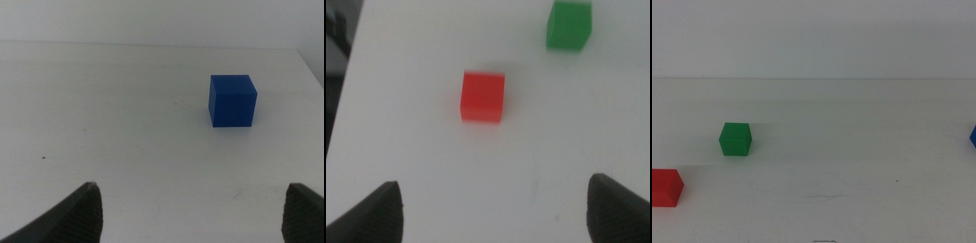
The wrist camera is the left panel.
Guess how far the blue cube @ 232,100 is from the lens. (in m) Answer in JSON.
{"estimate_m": 0.375}
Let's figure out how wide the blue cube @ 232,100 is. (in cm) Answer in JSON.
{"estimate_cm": 6.2}
